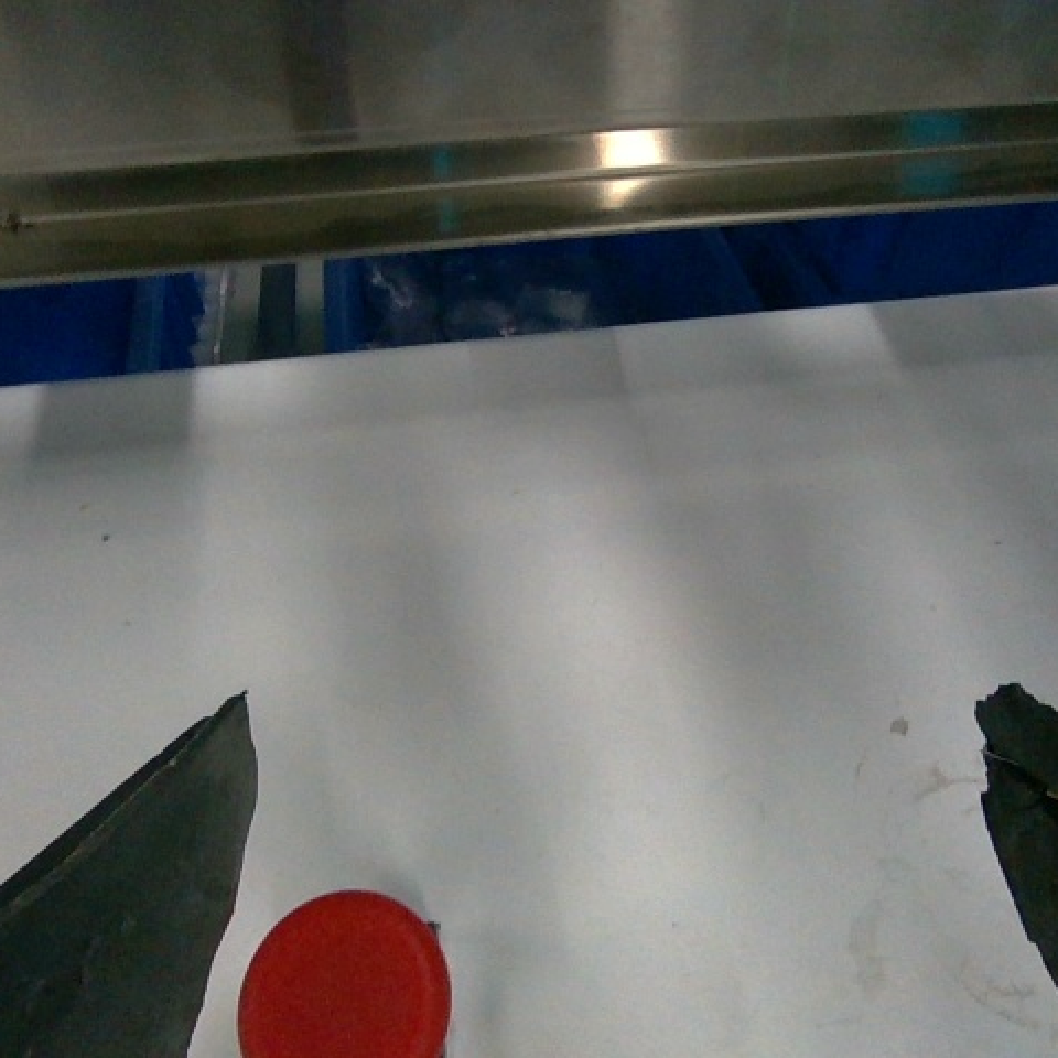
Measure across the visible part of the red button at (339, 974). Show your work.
True size ≈ 3.6 cm
Endpoints: (245, 974), (448, 974)
Size in pixels = 448 - 245 = 203 px
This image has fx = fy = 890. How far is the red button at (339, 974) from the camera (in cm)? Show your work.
Distance from the camera = focal length × true size / size in pixels = 890 × 3.6 / 203 = 15.8 cm
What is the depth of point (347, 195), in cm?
24.6
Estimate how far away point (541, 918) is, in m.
0.233
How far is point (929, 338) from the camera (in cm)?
34.6
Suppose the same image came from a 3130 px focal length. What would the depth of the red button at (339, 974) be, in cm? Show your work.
Distance from the camera = focal length × true size / size in pixels = 3130 × 3.6 / 203 = 55.5 cm
